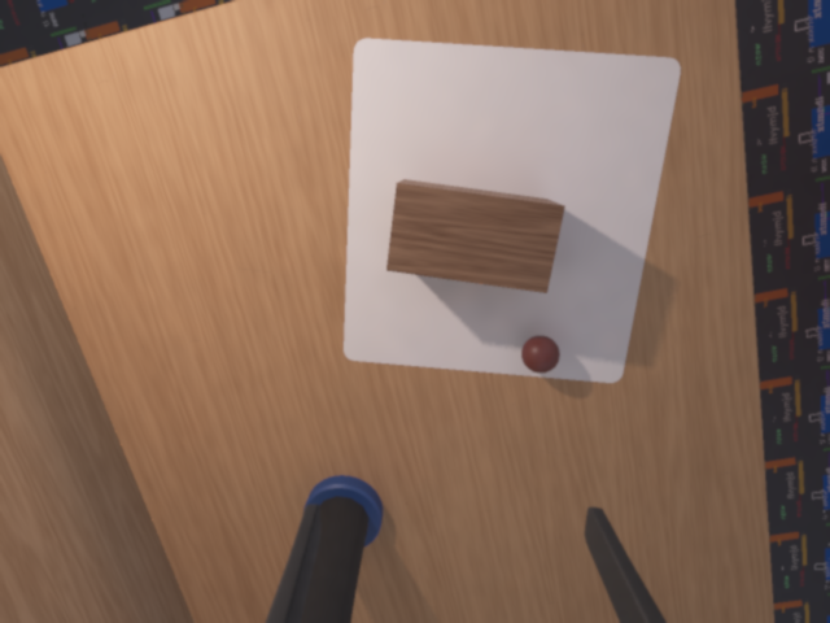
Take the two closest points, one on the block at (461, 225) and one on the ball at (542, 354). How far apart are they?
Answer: 6 cm
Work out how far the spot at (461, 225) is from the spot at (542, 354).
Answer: 16 cm
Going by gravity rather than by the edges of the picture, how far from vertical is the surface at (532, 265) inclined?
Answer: 90 degrees
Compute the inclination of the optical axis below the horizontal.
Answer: 74 degrees
